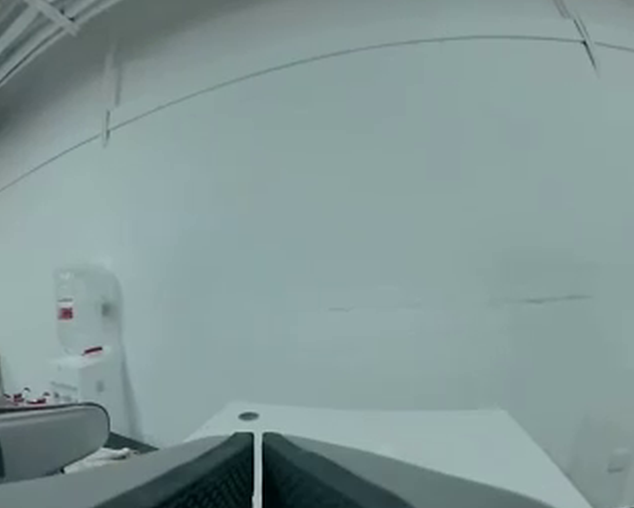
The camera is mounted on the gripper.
Of the table at pixel <415, 443> and point <109, 129>, the one nearer the lens is the table at pixel <415, 443>.
The camera's distance to point <531, 347> comes out to 99.9 cm.
Point <87, 323> lies at roughly 117.5 cm from the camera.
